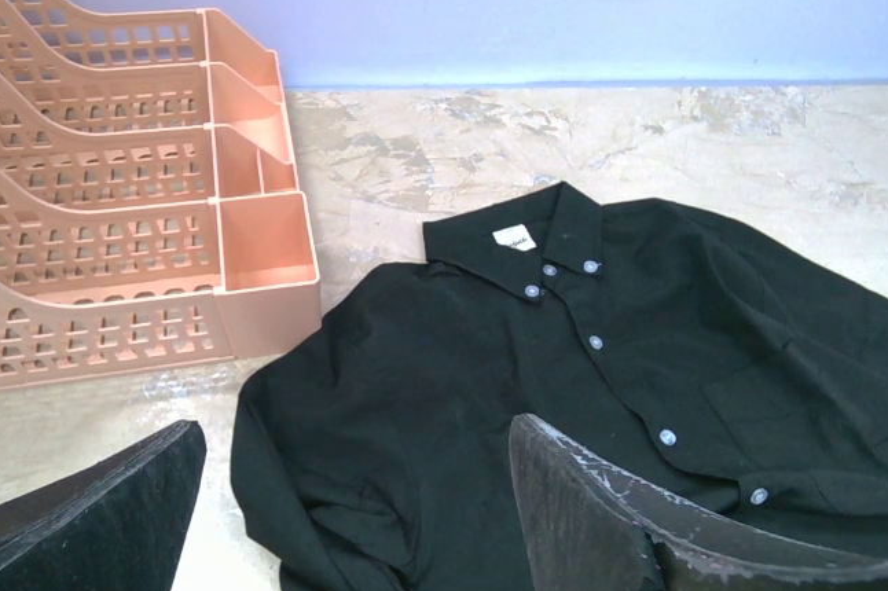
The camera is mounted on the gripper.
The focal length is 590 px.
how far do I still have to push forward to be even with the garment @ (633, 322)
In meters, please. 0.251
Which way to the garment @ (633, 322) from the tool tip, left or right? right
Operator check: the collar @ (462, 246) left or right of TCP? right
